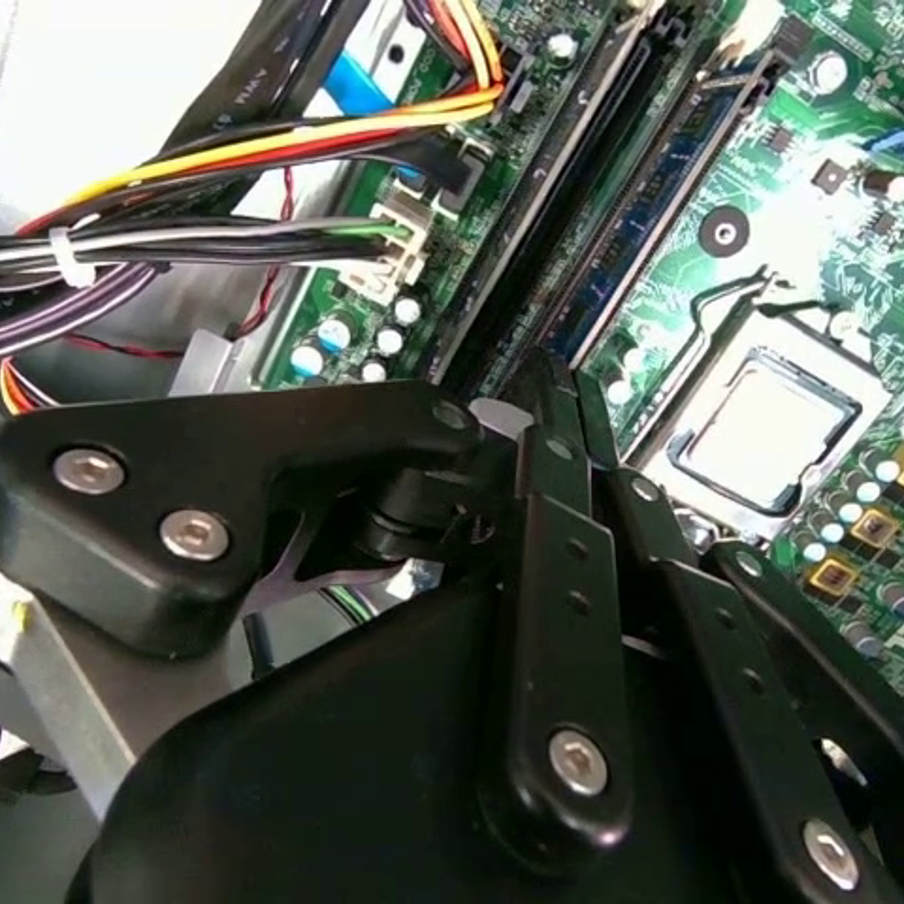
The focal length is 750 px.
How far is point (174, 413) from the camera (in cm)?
8.7
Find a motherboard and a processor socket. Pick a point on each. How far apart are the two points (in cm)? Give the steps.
Motherboard: at (822, 277), depth ≈ 18.1 cm
Processor socket: at (778, 403), depth ≈ 18.9 cm
Difference in the image plane ≈ 3.1 cm
Depth difference = 18.9 − 18.1 = 0.8 cm
Straight-line distance = √(difference in the image plane² + depth difference²) = √(3.1² + 0.8²) = 3.2 cm
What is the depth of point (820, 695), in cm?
10.4
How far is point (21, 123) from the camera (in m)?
0.18
